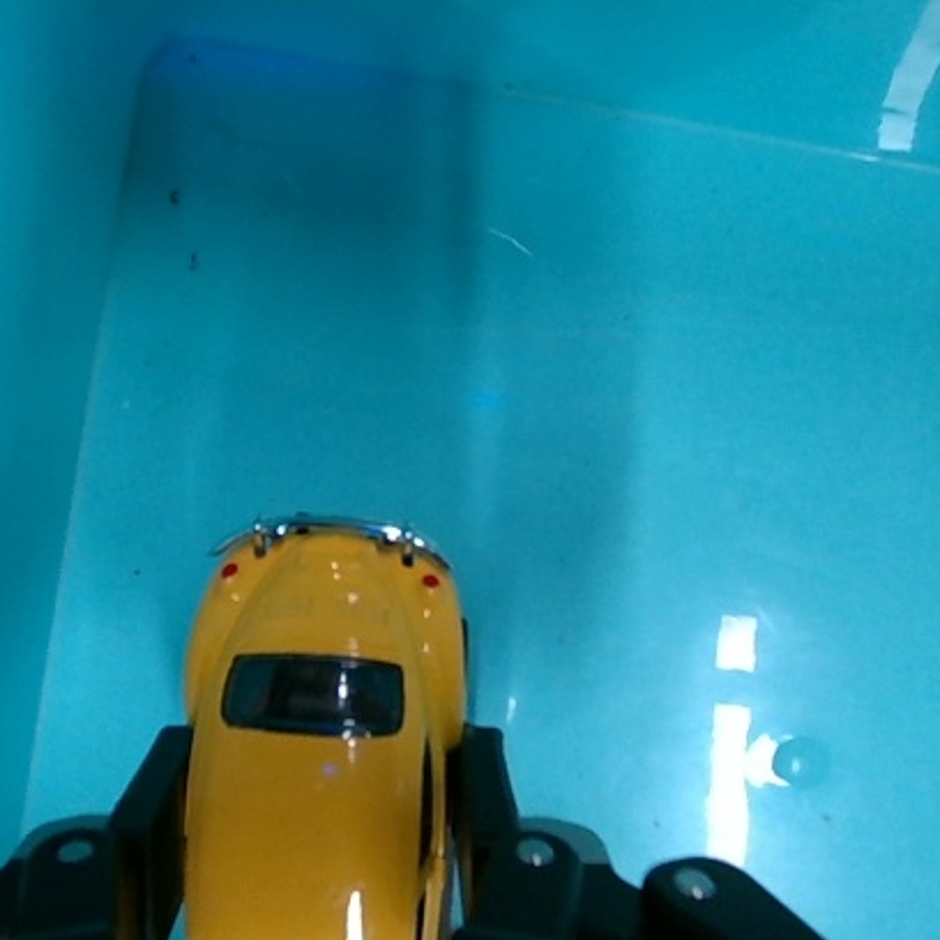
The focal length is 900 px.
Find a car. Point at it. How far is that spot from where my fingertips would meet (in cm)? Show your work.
Where the fingertips would meet: at (334, 779), depth ≈ 16.4 cm
Car: at (323, 683), depth ≈ 13.5 cm
Ahead = object depth - fingertip depth = 13.5 - 16.4 = -2.9 cm
Right of the fingertips ≈ 0.0 cm
Down from the fingertips ≈ -2.5 cm
Total distance = √(ahead² + right² + down²) = √((-2.9)² + 0.0² + (-2.5)²) = 3.8 cm
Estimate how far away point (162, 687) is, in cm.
18.9
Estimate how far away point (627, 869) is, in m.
0.181
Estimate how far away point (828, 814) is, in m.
0.177
